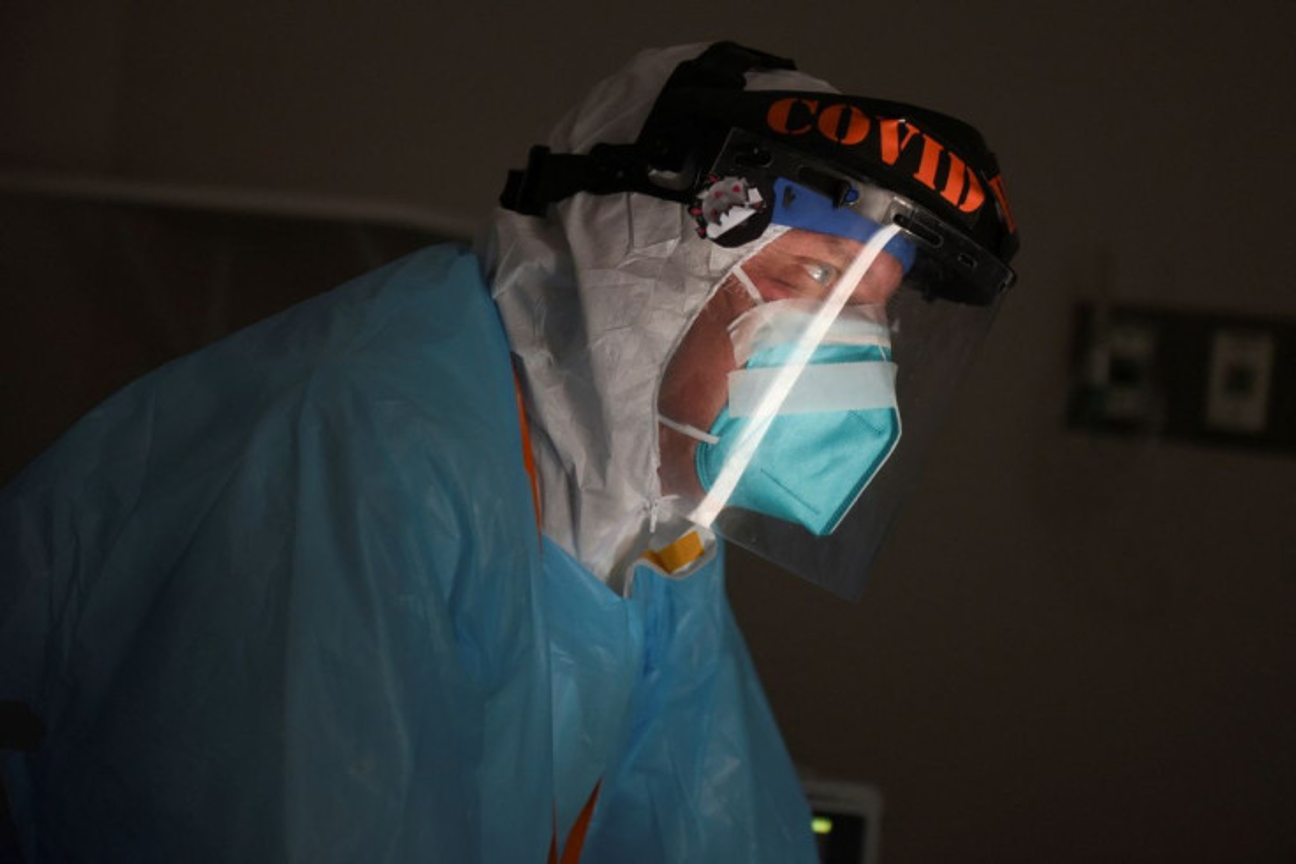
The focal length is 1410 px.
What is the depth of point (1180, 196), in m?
1.26
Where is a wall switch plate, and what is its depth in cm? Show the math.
Location: (1240, 380)
Edge pixels: (1235, 432), (1245, 331)
Size in pixels = √((1245 - 1235)² + (432 - 331)²) = 101 px
Real size ≈ 9.0 cm
Distance = focal length × real size / size in pixels = 1410 × 9.0 / 101 = 125.6 cm
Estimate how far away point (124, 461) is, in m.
0.74
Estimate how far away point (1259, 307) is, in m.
1.27
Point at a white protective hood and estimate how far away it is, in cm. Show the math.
Location: (608, 324)
Edge pixels: (581, 562), (640, 55)
Size in pixels = √((640 - 581)² + (562 - 55)²) = 510 px
Real size ≈ 30.4 cm
Distance = focal length × real size / size in pixels = 1410 × 30.4 / 510 = 84.0 cm
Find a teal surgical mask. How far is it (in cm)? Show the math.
Location: (809, 416)
Edge pixels: (772, 514), (847, 307)
Size in pixels = √((847 - 772)² + (514 - 307)²) = 220 px
Real size ≈ 13.6 cm
Distance = focal length × real size / size in pixels = 1410 × 13.6 / 220 = 87.2 cm
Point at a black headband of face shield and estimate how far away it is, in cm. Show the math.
Location: (729, 109)
Edge pixels: (532, 148), (997, 176)
Size in pixels = √((997 - 532)² + (176 - 148)²) = 466 px
Real size ≈ 27.3 cm
Distance = focal length × real size / size in pixels = 1410 × 27.3 / 466 = 82.6 cm
